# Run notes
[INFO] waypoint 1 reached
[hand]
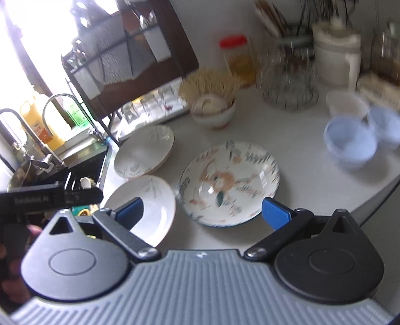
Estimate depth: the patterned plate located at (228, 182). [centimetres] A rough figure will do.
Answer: roughly 35 cm
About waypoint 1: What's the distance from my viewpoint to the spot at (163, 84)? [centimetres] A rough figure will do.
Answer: roughly 54 cm
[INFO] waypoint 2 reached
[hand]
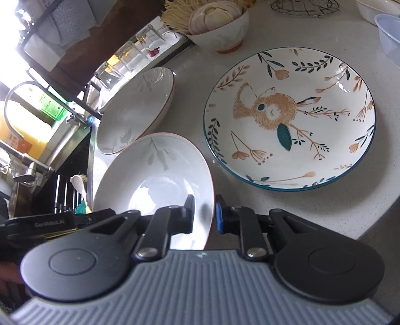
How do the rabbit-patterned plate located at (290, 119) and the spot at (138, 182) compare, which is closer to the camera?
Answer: the rabbit-patterned plate located at (290, 119)
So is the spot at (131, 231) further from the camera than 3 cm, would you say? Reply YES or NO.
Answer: YES
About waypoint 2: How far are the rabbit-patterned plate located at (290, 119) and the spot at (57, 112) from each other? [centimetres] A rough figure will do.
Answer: roughly 73 cm
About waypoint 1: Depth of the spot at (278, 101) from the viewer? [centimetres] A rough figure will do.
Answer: roughly 45 cm
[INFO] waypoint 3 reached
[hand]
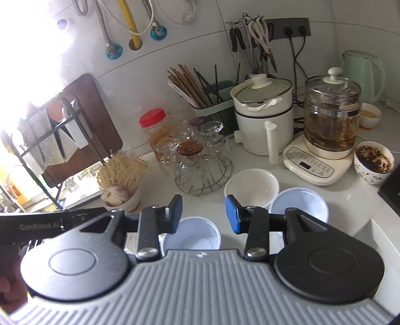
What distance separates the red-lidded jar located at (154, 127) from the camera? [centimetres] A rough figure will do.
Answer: roughly 57 cm
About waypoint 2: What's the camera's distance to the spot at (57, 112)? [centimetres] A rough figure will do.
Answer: roughly 52 cm
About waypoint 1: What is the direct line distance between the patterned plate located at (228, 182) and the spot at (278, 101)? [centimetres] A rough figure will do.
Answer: roughly 27 cm
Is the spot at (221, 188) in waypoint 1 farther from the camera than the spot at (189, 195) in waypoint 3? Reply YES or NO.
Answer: NO
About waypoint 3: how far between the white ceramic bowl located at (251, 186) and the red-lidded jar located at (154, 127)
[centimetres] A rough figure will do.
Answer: roughly 34 cm
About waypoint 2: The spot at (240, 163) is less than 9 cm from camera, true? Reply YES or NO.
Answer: NO
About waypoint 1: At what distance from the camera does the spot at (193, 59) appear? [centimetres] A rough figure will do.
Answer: roughly 54 cm
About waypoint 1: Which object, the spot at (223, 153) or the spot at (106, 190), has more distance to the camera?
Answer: the spot at (106, 190)
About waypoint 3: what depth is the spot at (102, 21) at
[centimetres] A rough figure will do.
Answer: roughly 40 cm
